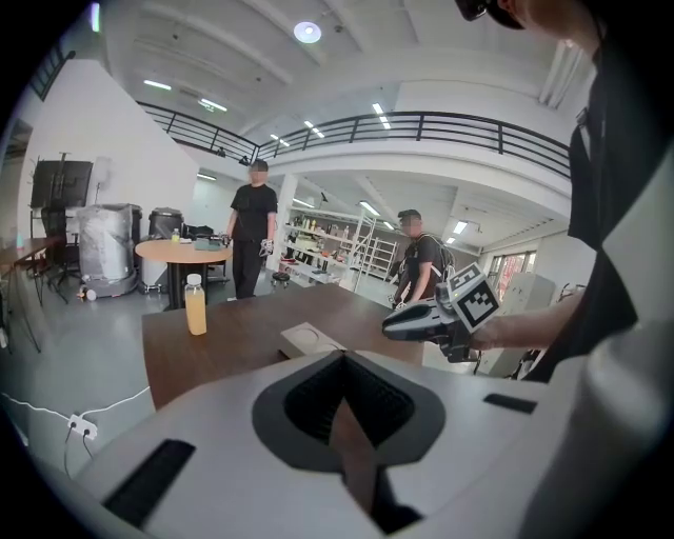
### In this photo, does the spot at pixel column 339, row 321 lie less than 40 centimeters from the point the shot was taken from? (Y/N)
N.

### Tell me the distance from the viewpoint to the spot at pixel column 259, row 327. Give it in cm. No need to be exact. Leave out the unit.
54

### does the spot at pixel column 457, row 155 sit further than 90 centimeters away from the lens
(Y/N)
Y.

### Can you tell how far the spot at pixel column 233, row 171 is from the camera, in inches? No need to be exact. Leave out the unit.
158

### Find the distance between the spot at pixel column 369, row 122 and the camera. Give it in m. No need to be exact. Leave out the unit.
2.40

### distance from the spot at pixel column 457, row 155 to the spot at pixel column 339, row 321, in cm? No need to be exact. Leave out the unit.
247

